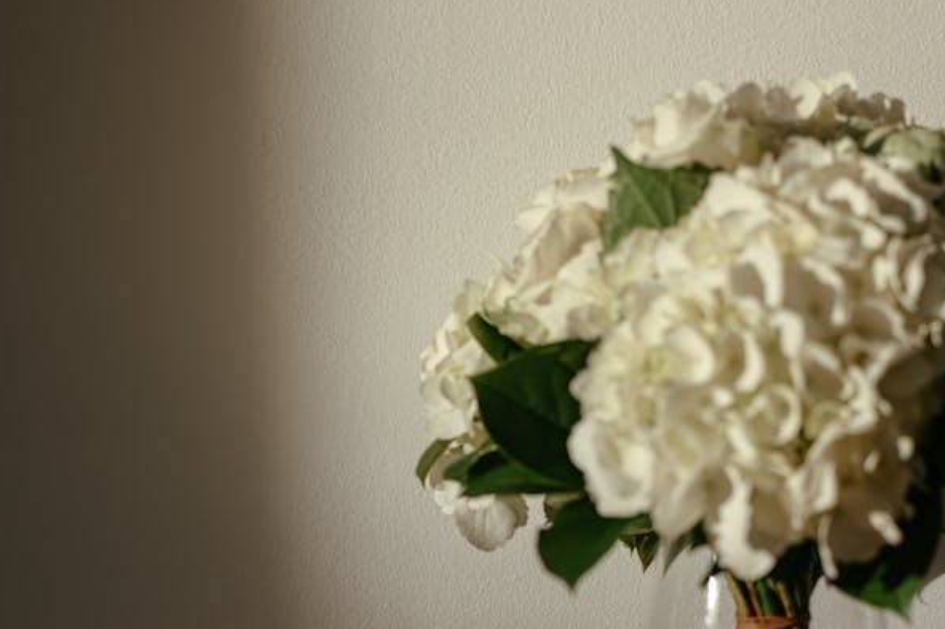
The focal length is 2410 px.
<question>The white hydrangea flower at (x=767, y=363) width?</question>
<answer>17 cm</answer>
<question>From where this photo was taken, how far away is the white hydrangea flower at (x=767, y=363)?</question>
<answer>96 cm</answer>
